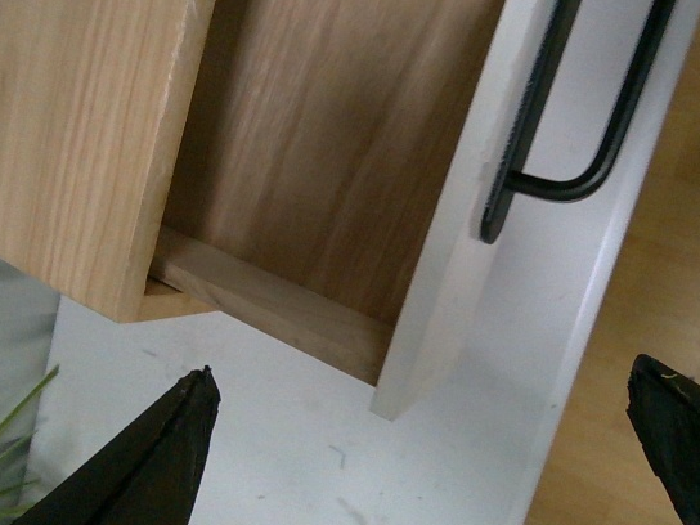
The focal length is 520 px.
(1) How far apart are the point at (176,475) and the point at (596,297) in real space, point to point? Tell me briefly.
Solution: Roughly 29.1 cm in a straight line.
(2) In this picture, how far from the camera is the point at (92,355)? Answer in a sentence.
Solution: I'd say 51.9 cm.
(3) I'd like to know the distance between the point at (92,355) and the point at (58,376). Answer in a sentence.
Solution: It comes to 5.9 cm.
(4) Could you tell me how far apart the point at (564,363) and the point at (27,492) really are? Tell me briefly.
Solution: Looks like 57.7 cm.
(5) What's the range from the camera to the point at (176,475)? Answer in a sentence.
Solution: I'd say 8.4 cm.
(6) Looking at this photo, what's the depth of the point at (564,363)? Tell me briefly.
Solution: Around 31.9 cm.
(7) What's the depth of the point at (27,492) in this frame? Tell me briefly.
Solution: Depth: 56.7 cm.
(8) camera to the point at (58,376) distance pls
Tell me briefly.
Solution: About 54.4 cm from the camera.
